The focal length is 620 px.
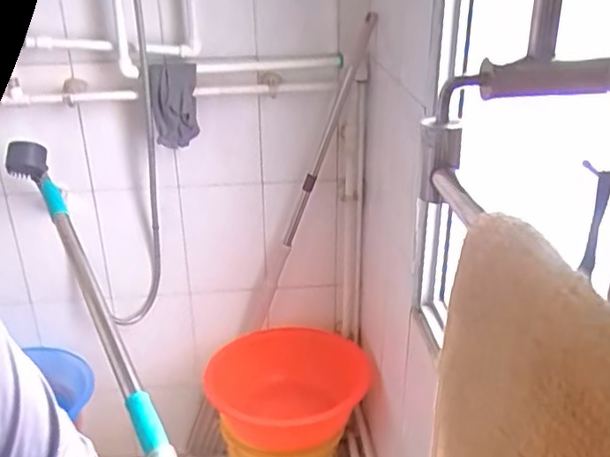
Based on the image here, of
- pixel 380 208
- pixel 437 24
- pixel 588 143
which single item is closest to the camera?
pixel 588 143

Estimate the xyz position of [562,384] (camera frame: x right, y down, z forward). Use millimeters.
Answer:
(81, 49, 195)

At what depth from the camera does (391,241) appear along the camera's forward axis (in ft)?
4.63

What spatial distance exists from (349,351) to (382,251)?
255 millimetres

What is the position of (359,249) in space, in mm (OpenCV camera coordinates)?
(132, 51, 1495)

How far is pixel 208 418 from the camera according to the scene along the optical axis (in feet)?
5.37

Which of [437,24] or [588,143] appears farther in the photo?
[437,24]

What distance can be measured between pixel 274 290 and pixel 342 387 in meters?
0.28

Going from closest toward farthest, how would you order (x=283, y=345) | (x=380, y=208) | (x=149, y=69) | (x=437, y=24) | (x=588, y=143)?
(x=588, y=143) < (x=437, y=24) < (x=149, y=69) < (x=380, y=208) < (x=283, y=345)

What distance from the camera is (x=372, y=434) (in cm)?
151.2

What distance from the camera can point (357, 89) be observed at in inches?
49.11

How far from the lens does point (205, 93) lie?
1277 millimetres

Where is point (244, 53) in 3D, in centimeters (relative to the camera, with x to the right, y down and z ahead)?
(-12.3, -35.9, 127.3)

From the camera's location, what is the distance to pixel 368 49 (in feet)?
3.87

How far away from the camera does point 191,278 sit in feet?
4.92

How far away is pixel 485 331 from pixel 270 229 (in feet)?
3.91

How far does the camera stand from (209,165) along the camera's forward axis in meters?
1.37

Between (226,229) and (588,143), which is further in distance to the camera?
(226,229)

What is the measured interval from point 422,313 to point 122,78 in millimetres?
748

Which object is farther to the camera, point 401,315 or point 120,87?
point 401,315

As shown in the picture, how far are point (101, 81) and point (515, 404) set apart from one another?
3.943 feet

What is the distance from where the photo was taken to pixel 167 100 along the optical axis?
48.90 inches

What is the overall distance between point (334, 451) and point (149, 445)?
0.83 metres
